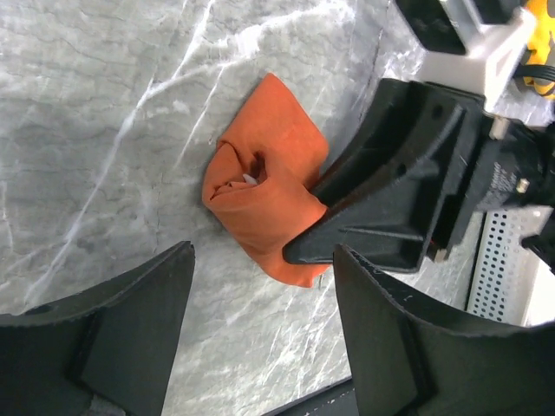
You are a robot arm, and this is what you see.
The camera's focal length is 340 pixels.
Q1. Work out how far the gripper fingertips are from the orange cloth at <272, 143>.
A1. About 7 cm.

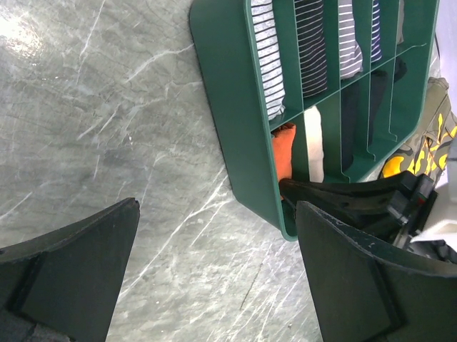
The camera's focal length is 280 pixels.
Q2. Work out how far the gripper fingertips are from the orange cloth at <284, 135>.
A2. About 12 cm.

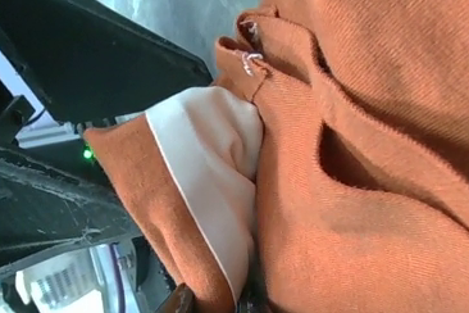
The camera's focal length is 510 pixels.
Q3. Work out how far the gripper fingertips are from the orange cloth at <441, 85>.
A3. About 9 cm.

